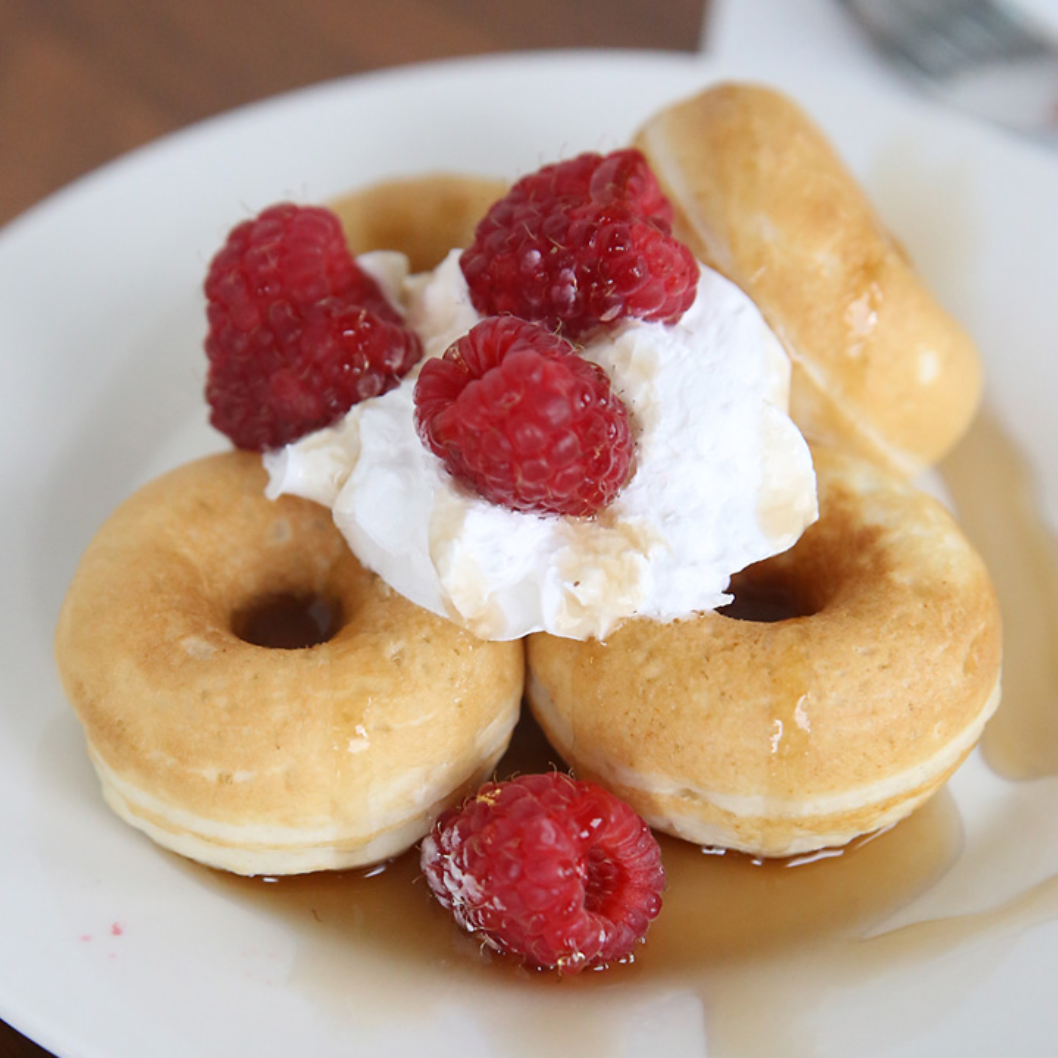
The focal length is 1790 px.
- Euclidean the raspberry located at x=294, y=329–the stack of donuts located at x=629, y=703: 5.4 cm.
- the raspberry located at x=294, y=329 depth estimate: 19.3 cm.
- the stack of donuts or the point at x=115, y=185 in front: The stack of donuts.
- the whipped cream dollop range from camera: 17.8 cm.
